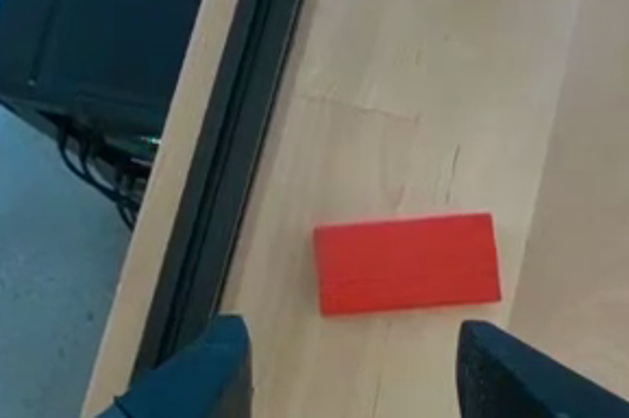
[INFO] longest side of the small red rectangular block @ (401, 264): 5.9 centimeters
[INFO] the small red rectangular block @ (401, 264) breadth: 2.9 centimeters
